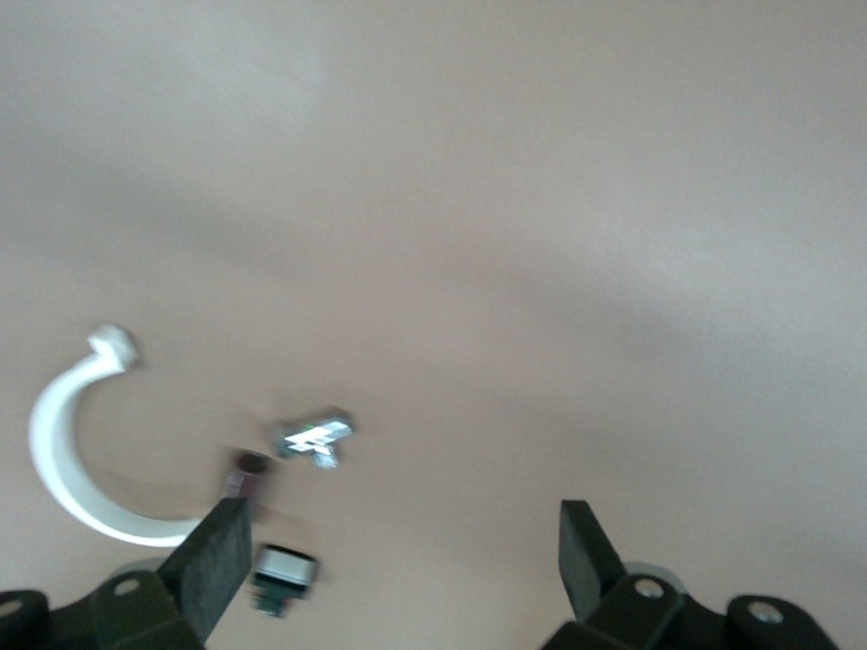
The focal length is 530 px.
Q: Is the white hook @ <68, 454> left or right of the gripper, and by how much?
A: Left 28.7 cm
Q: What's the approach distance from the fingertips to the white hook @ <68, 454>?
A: 24.9 cm
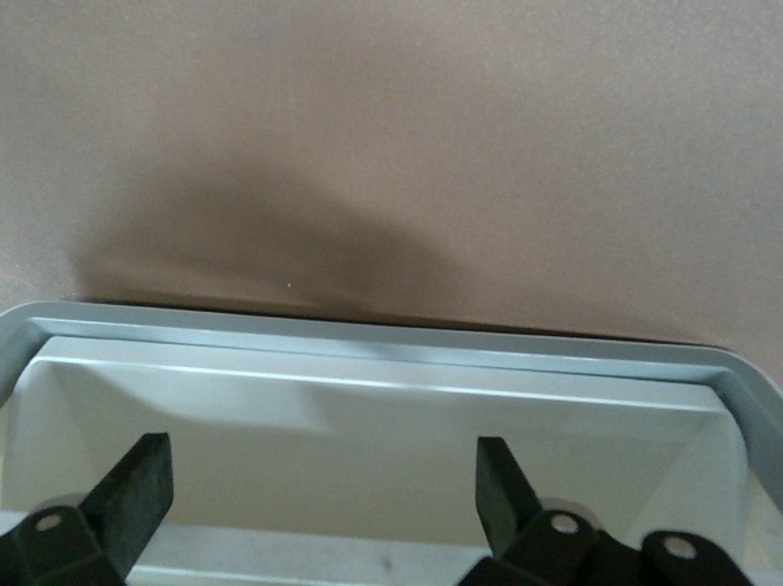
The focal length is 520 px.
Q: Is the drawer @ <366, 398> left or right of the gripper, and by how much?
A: Right 1.4 cm
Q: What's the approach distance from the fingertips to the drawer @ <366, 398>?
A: 2.3 cm
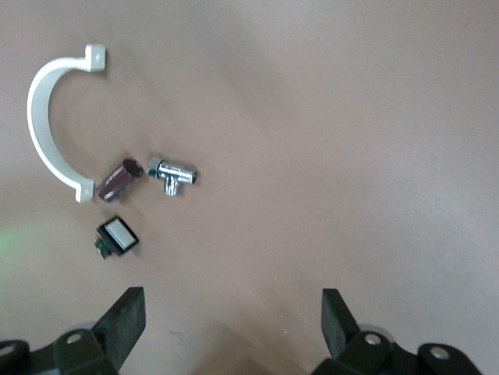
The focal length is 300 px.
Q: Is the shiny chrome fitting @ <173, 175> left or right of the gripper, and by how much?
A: Left 8.4 cm
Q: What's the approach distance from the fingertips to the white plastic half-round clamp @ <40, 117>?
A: 24.3 cm
